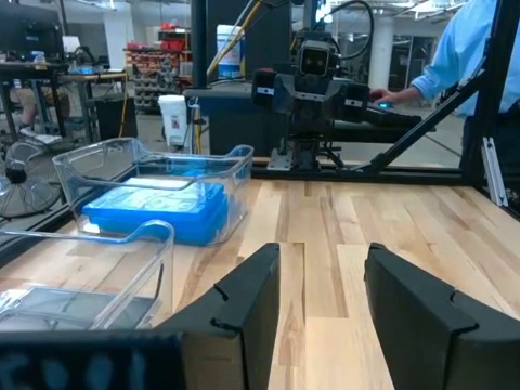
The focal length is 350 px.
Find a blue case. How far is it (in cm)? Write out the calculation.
Location: (190, 207)
Edge pixels: (83, 213), (228, 213)
Size in pixels = 228 - 83 = 145 px
Real size ≈ 17.9 cm
Depth = focal length * real size / size in pixels = 350 * 17.9 / 145 = 43.2 cm
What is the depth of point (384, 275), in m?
0.089
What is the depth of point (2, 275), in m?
0.384
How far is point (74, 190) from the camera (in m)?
0.489
